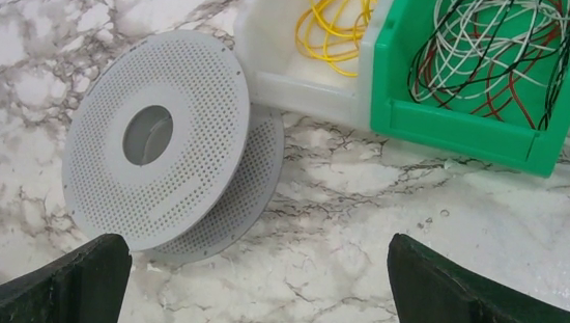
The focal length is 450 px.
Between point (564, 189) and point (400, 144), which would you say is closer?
point (564, 189)

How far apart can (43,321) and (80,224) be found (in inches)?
12.31

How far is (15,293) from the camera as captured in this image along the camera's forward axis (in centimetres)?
9.0

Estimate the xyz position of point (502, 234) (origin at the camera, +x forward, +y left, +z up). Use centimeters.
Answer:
(30.3, -14.6, -4.9)

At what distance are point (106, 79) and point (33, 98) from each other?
8.85 inches

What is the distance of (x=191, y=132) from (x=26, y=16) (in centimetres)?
46.8

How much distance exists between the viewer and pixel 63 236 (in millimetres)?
477

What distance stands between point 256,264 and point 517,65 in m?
0.24

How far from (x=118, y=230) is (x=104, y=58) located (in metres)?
0.27

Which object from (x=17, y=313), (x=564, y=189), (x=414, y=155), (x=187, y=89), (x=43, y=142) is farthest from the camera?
(x=43, y=142)

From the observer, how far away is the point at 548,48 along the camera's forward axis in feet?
0.99

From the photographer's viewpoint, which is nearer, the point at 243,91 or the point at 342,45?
the point at 243,91

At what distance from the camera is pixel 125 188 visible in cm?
36.8

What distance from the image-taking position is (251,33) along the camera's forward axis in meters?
0.36

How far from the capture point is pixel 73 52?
57.8cm

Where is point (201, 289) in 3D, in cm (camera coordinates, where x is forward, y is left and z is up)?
(38.4, 7.3, -11.1)

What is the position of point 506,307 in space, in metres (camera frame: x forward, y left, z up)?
(0.083, -0.041, -0.027)

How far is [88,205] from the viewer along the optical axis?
1.249ft

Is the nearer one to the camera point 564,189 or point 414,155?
point 564,189

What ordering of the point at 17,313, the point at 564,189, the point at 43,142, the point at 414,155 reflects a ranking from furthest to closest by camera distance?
the point at 43,142
the point at 414,155
the point at 564,189
the point at 17,313

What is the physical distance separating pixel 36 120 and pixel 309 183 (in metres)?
0.39

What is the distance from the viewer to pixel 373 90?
316mm

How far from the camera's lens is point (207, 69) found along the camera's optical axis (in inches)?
14.69
